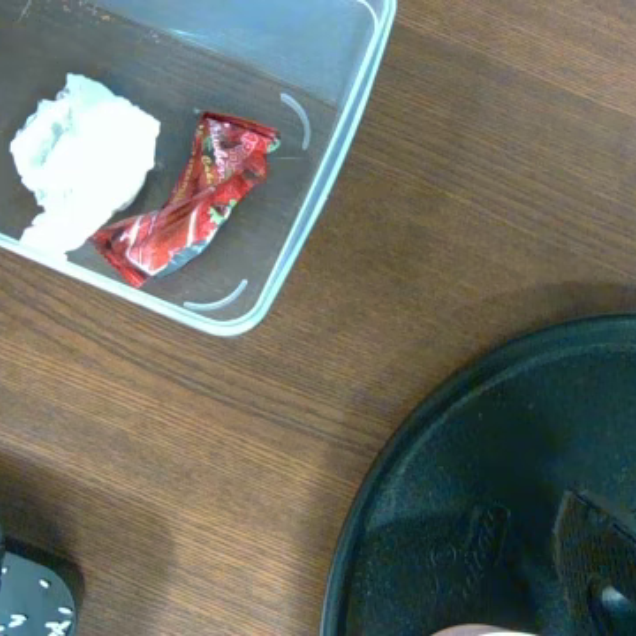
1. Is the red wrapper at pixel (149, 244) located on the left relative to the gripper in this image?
Yes
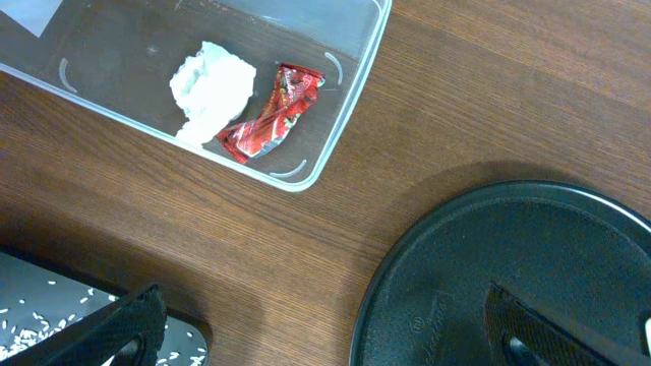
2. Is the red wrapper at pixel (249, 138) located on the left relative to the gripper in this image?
Yes
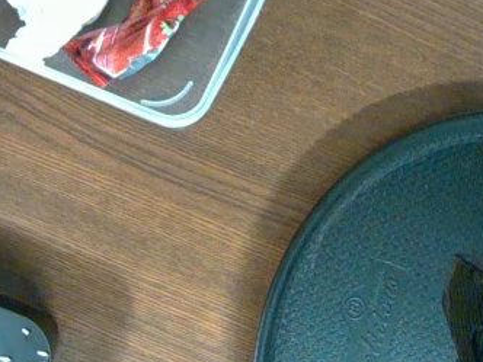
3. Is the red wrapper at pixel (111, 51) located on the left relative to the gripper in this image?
Yes
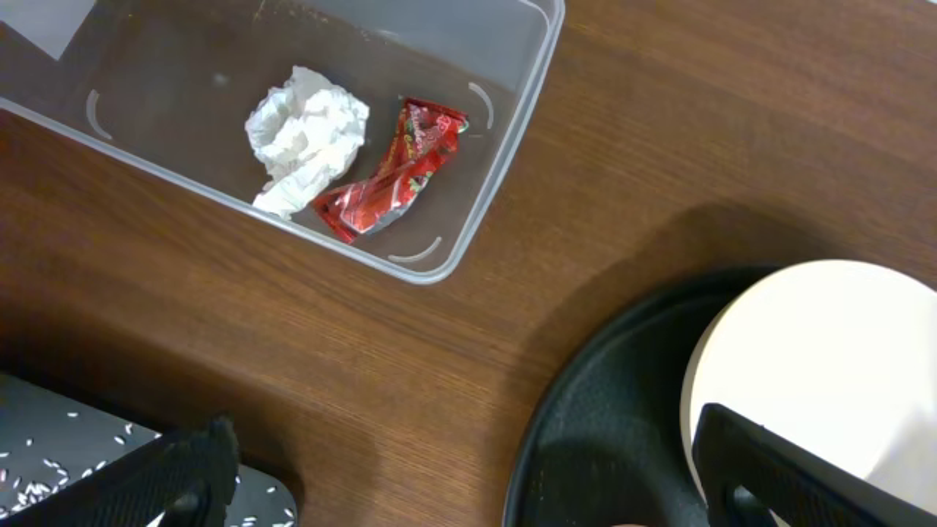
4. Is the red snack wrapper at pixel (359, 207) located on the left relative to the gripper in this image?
Yes
